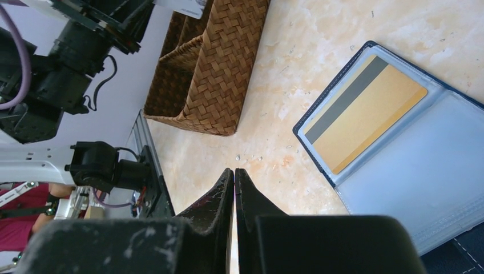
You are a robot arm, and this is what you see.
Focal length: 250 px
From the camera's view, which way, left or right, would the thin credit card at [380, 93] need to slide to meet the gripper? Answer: left
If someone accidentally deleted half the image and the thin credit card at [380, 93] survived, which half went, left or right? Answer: left
